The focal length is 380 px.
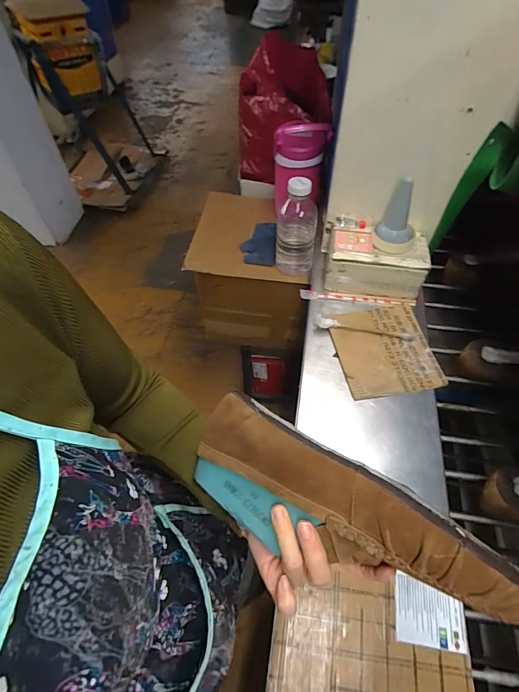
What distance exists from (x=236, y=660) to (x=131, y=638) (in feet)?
3.641

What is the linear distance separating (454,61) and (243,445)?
0.637 m

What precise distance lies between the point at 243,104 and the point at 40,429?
110.3cm

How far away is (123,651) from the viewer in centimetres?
20.7

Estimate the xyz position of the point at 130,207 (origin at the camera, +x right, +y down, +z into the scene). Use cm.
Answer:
(-80.2, -86.5, 240.3)

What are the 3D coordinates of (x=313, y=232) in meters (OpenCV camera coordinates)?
(0.130, -0.271, 0.905)

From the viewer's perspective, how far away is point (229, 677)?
103.7 centimetres

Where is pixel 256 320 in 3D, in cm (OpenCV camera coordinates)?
(-0.7, -7.4, 108.7)

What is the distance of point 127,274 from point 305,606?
1.949m

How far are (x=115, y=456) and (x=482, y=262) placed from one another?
0.894 meters

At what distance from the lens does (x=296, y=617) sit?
46.5 centimetres

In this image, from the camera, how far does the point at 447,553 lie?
0.254 meters

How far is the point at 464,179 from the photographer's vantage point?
0.697 meters

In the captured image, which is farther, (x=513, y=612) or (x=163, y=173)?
(x=163, y=173)

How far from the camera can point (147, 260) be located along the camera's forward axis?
2.187 m

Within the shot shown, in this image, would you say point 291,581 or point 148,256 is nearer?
point 291,581

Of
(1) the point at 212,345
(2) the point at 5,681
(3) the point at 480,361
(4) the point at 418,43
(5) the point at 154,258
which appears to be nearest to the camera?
(2) the point at 5,681

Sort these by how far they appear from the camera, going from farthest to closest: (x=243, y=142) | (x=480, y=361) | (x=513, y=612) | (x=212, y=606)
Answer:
(x=243, y=142)
(x=480, y=361)
(x=212, y=606)
(x=513, y=612)

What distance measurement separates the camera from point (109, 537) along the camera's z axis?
20.8 cm

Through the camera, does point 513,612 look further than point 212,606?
No

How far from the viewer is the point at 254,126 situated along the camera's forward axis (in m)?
1.043

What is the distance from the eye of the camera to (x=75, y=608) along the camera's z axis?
7.94 inches

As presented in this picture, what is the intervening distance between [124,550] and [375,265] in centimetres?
67.0
